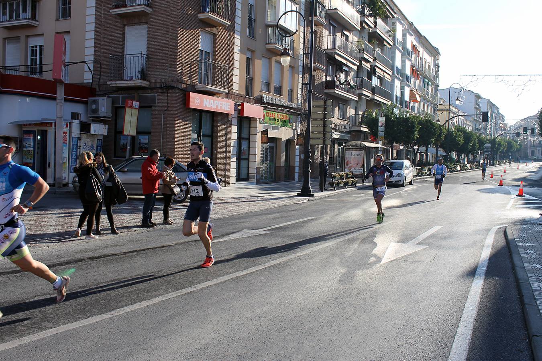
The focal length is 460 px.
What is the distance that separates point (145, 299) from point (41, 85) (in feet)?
55.0

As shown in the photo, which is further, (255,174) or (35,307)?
(255,174)

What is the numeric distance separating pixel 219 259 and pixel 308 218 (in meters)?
5.71

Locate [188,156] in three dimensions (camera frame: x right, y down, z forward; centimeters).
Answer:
(-368, -108, 2028)

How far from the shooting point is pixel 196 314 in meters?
4.66

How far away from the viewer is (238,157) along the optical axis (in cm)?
2427

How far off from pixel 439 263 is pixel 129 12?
57.3 ft

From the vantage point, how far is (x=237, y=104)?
22.9m

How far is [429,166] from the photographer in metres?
51.1

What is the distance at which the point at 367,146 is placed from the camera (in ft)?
103

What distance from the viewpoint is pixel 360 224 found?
1138cm

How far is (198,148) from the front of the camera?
659 cm

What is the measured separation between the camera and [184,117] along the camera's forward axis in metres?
19.9

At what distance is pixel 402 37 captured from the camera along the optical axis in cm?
5634

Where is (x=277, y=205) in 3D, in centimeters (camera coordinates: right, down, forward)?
(24, 89, 1639)

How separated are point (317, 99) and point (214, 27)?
509 inches

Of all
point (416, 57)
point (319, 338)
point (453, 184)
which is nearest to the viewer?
point (319, 338)

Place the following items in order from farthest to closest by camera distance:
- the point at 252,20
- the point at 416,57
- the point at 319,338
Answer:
the point at 416,57 → the point at 252,20 → the point at 319,338

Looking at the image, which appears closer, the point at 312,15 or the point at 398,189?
the point at 312,15

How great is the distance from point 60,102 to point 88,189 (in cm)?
791

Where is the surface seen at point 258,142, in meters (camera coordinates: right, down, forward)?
(-0.70, -2.10, 25.25)

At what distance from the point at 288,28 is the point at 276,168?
8.22m

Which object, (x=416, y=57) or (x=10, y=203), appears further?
(x=416, y=57)
